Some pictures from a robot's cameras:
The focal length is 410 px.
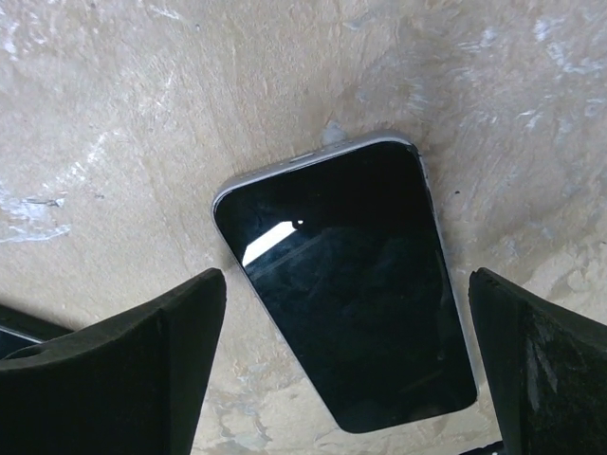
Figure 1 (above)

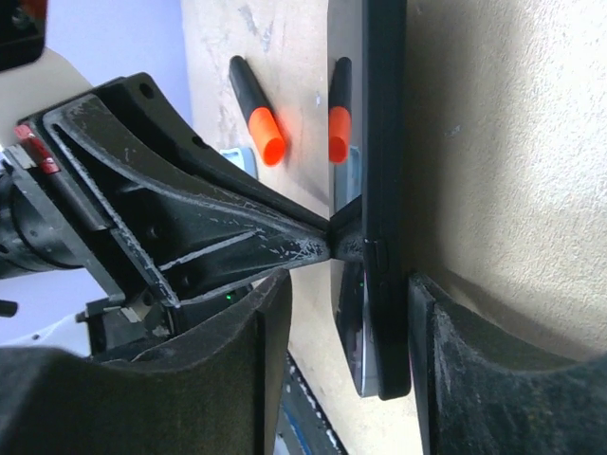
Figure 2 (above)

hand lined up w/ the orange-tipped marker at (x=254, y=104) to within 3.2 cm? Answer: No.
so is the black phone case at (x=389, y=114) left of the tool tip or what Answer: No.
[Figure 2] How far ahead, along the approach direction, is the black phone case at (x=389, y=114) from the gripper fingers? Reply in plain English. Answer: Approx. 2.2 cm.
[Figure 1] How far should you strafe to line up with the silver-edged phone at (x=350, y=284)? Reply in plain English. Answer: For the silver-edged phone at (x=350, y=284): 0.1 cm to the right.
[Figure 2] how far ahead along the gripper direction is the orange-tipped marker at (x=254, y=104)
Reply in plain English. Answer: Looks like 16.6 cm.
